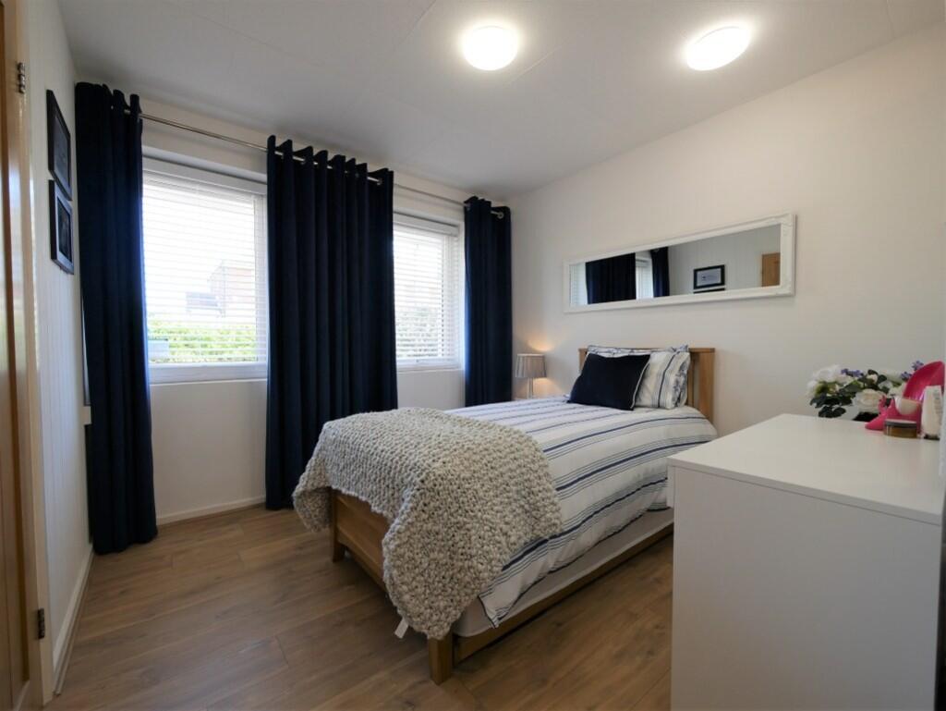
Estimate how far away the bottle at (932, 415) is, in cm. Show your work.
Edges: (933, 385), (931, 438)
True size ~ 15.2 cm
Apparent size = sqrt((933 - 931)**2 + (438 - 385)**2) = 53 px
Focal length ~ 380 px
Distance from the camera = focal length * true size / apparent size = 380 * 15.2 / 53 = 109.0 cm
